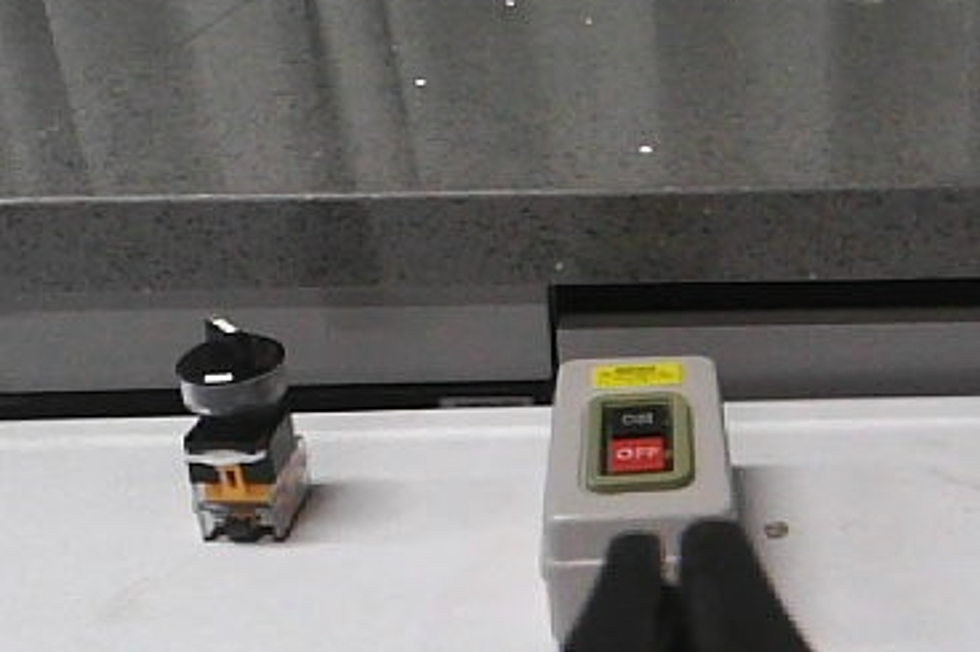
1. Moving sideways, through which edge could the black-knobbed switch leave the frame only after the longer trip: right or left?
Right.
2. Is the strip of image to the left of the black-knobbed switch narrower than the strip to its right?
Yes.
